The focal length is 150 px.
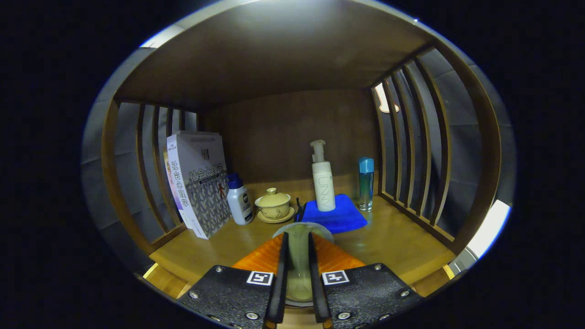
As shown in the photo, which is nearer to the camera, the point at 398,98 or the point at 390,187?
the point at 398,98

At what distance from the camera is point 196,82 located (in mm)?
192

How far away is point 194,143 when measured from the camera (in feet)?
0.812

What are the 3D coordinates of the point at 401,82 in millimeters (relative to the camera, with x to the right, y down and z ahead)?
(204, -194, 182)

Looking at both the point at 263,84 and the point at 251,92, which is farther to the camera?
the point at 251,92

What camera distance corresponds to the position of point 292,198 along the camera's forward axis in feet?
1.353

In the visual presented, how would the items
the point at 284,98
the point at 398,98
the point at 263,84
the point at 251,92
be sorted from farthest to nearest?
the point at 284,98
the point at 251,92
the point at 263,84
the point at 398,98

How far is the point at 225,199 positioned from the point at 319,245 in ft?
0.997

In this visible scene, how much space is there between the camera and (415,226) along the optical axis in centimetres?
19.6

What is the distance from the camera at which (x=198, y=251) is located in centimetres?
19.8

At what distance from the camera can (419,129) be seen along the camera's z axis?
0.604 ft

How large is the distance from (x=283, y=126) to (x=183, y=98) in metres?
0.280

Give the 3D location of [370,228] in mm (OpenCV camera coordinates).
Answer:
(143, 127, 239)

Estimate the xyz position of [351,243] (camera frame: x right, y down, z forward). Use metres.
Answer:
(0.094, 0.140, 0.209)

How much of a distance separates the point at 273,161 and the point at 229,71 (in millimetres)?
278

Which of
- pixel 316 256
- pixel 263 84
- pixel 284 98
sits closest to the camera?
pixel 316 256

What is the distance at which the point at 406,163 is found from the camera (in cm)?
26.3

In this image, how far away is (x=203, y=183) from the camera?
0.883 feet

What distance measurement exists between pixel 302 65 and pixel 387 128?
26.5 centimetres

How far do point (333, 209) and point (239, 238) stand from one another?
0.216 meters

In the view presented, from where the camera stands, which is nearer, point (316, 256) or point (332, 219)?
point (316, 256)

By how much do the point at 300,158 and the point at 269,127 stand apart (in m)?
0.127

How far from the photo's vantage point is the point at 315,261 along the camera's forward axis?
83 millimetres
